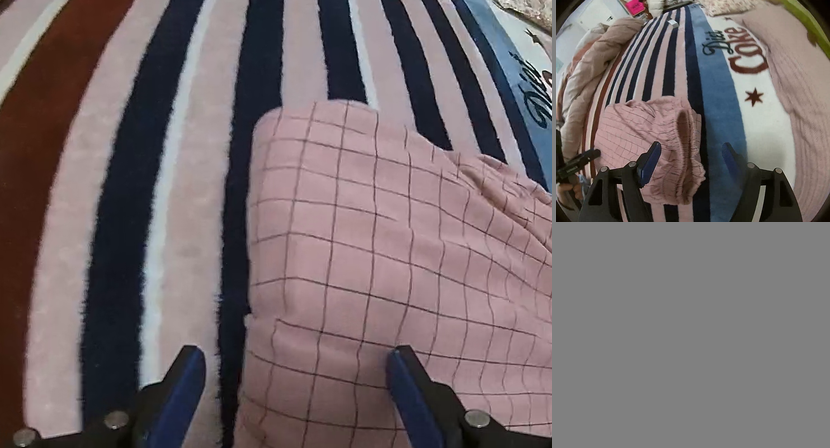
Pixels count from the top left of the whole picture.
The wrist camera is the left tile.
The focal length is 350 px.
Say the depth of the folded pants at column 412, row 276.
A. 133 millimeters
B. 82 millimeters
A. 133 millimeters
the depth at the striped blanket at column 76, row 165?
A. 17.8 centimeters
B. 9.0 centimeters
A. 17.8 centimeters
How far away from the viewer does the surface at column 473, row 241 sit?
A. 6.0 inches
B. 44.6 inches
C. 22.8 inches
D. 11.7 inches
A. 6.0 inches
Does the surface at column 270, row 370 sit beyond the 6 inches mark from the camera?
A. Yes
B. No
B. No
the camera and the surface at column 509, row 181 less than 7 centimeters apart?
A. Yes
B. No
B. No
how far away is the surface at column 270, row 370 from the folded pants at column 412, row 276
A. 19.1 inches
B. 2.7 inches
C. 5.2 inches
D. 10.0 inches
B. 2.7 inches
